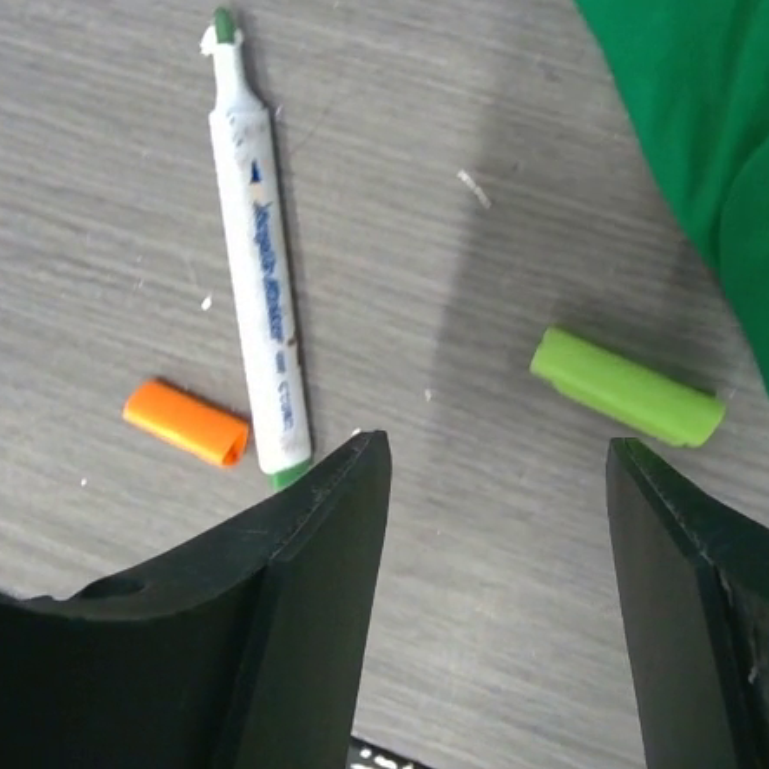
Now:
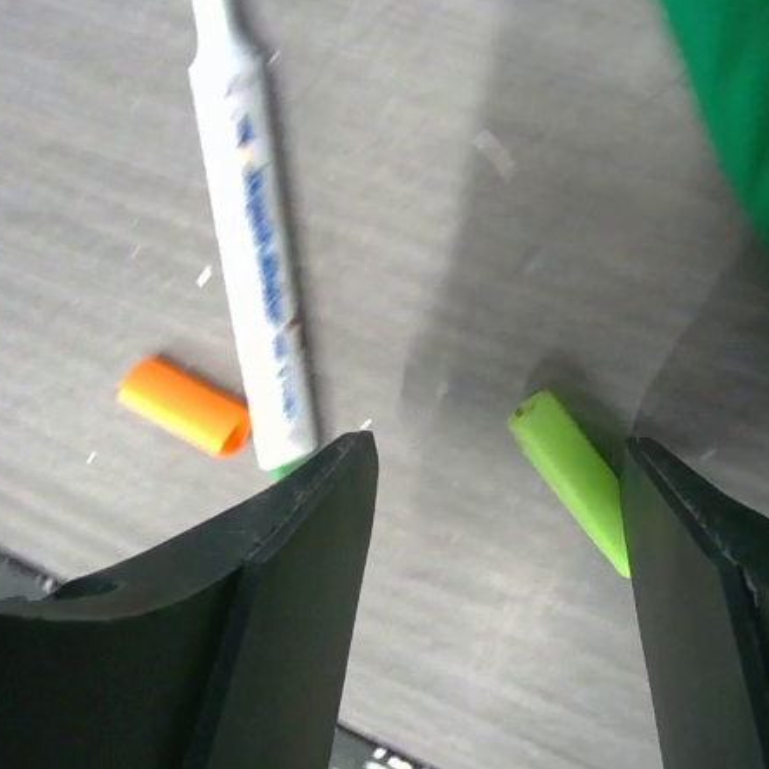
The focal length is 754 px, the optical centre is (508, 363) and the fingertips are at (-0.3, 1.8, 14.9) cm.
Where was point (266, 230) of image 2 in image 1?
[270, 258]
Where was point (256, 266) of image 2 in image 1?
[261, 290]
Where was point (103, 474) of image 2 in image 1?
[96, 497]
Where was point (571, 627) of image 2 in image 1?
[547, 606]
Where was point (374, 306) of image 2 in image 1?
[364, 323]
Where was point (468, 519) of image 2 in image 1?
[450, 512]
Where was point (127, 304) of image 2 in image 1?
[129, 332]
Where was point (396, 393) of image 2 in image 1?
[384, 401]
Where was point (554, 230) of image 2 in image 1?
[525, 251]
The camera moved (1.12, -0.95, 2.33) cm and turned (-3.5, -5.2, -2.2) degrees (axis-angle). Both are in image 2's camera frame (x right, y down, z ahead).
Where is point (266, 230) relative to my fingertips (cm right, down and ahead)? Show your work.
Same point in image 1: (270, 258)
Lens distortion: small
With the camera's turn undone = (270, 258) rotated by (3.5, 5.2, 2.2) degrees = (346, 206)
Shift in x = 346 - 266 = 80 px
Pixels from centre = 346 - 508 = -162 px
Depth = (focal length * move right - pixels from centre * move ahead) / shift = (754 * 1.12 - (-162) * 2.33) / 80 = (844.48 - (-377.46)) / 80 = 1221.94 / 80 = 15.3 cm
Right of the camera = (x - centre x) * depth / focal length = (266 - 508) * 15.3 / 754 = -4.9 cm
Down from the camera = (y - centre y) * depth / focal length = (230 - 363) * 15.3 / 754 = -2.7 cm
Offset = (right, down, depth) - fingertips = (-4.9, -2.7, 15.3) - (-0.3, 1.8, 14.9) = (-4.6, -4.5, 0.4) cm
If I closed now, would that point be between the fingertips? no
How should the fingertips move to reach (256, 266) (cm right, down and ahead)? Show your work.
Same point in image 1: (261, 290)
Lens distortion: small
With the camera's turn undone = (261, 290) rotated by (3.5, 5.2, 2.2) degrees = (337, 238)
Shift in x = 337 - 256 = 81 px
Pixels from centre = 337 - 508 = -171 px
Depth = (focal length * move right - pixels from centre * move ahead) / shift = (754 * 1.12 - (-171) * 2.33) / 81 = (844.48 - (-398.43)) / 81 = 1242.91 / 81 = 15.3 cm
Right of the camera = (x - centre x) * depth / focal length = (256 - 508) * 15.3 / 754 = -5.1 cm
Down from the camera = (y - centre y) * depth / focal length = (266 - 363) * 15.3 / 754 = -2.0 cm
Offset = (right, down, depth) - fingertips = (-5.1, -2.0, 15.3) - (-0.3, 1.8, 14.9) = (-4.8, -3.8, 0.4) cm
If I closed now, would that point be between the fingertips? no
